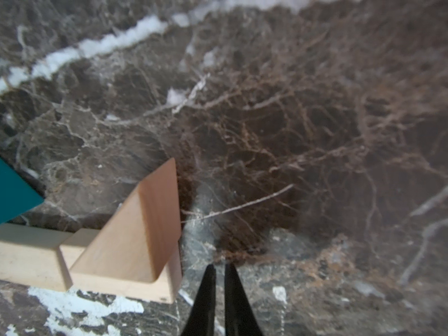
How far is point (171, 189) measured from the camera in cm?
8.4

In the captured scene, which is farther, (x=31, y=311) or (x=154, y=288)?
(x=31, y=311)

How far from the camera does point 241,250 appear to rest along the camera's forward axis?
9.9 cm

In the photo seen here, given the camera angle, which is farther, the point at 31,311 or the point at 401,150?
the point at 31,311

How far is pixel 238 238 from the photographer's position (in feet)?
0.317

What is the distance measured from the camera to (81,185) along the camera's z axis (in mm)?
100

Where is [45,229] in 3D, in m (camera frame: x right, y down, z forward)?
(-0.110, 0.035, 0.113)

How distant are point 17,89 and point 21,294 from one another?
0.148 metres

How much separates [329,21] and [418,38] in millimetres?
29

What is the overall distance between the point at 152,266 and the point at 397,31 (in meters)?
0.114

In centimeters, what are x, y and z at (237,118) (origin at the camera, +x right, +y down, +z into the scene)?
(0.5, -1.9, 7.8)

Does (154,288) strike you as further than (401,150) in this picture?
Yes

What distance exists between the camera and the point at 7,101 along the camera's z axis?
0.090m

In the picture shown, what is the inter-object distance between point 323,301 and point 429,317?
50 mm

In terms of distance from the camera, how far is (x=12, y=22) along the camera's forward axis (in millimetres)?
78

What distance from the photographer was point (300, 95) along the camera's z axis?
7.3 cm

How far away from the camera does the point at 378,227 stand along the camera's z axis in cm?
8.5
